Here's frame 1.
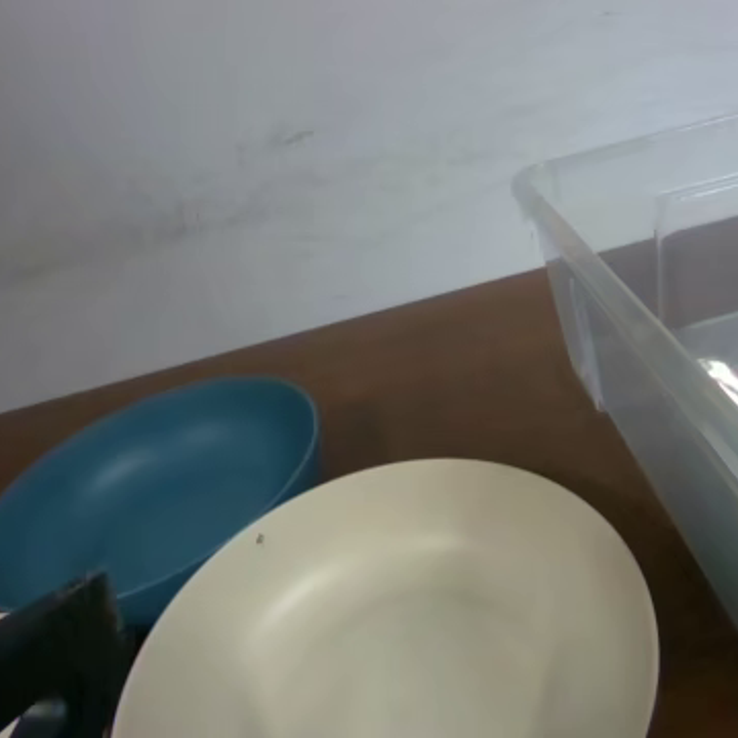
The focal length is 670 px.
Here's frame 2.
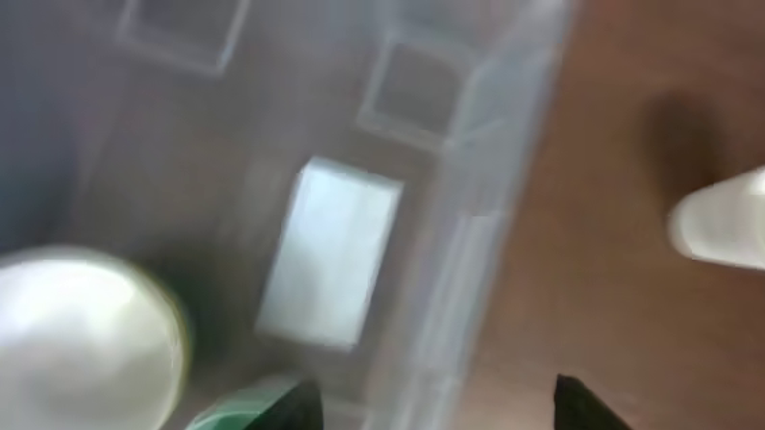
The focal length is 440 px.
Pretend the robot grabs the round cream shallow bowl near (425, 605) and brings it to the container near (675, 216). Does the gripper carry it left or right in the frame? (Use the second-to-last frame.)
right
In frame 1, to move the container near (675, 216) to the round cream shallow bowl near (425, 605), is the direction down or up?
down
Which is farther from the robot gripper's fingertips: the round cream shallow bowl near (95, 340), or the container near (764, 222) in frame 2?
container
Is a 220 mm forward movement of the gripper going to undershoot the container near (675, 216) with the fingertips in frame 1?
Yes
